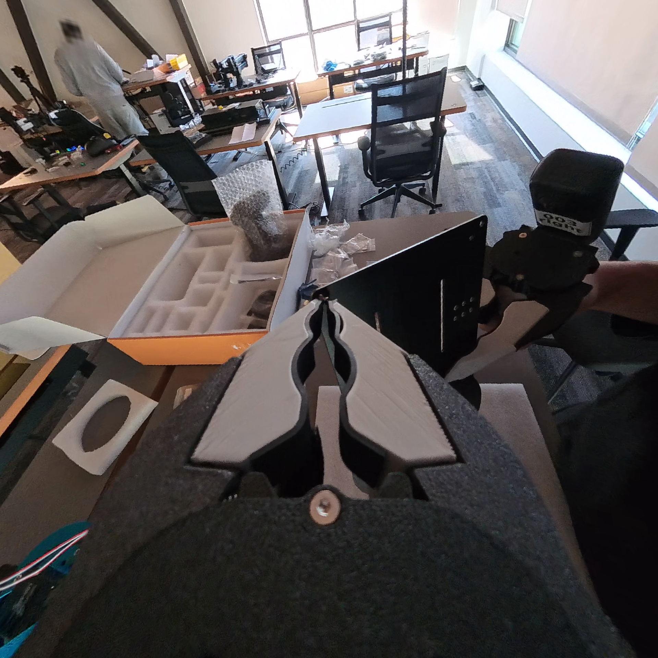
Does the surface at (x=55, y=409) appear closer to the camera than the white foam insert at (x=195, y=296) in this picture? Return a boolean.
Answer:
false
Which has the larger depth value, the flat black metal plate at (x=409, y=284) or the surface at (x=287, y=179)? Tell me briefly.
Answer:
The surface at (x=287, y=179) is the more distant one.
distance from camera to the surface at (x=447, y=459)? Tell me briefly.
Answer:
Approximately 0.064 m.
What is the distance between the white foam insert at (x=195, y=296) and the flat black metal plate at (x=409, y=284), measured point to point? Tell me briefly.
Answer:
About 0.458 m, straight-line.
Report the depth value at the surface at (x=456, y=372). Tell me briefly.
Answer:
I'd say 0.235 m.
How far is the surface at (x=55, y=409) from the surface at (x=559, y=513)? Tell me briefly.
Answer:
My estimate is 2.453 m.
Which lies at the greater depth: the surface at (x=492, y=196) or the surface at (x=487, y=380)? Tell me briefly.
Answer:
It would be the surface at (x=492, y=196).
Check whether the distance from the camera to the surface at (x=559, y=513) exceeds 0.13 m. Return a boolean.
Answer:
true
